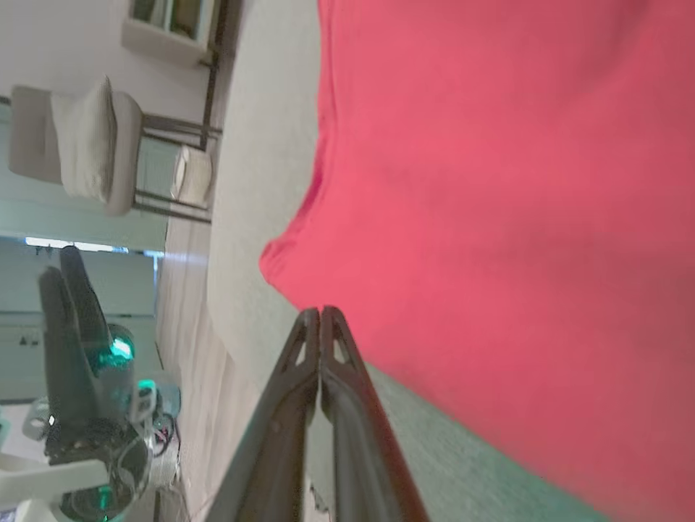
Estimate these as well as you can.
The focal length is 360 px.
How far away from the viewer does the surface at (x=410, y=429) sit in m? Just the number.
0.16
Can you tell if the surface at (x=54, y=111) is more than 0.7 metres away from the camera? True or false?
true
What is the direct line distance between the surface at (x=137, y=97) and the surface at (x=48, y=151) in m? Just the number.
0.68
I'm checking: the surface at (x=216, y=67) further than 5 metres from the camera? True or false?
false
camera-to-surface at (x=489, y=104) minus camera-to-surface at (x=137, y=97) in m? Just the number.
-1.74
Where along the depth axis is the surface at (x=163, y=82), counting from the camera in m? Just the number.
1.89
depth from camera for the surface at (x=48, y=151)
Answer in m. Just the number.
1.33
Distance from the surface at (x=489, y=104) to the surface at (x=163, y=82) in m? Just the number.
2.24
